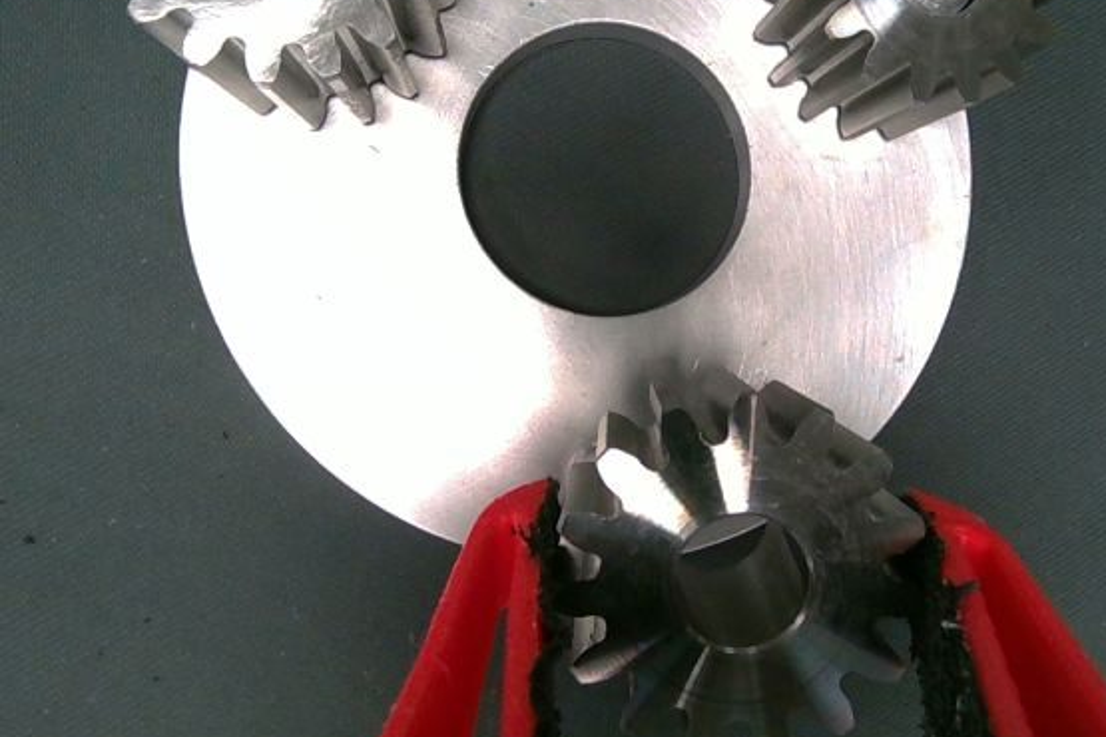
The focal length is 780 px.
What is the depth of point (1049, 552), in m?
0.155
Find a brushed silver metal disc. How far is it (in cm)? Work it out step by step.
Position in the image: (441, 389)
Endpoints: (194, 255), (798, 101)
Apparent size = √((798 − 194)² + (255 − 101)²) = 623 px
Real size ≈ 10.2 cm
Depth = focal length × real size / apparent size = 780 × 10.2 / 623 = 12.8 cm
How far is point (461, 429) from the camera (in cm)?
12.8
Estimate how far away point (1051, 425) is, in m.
0.154
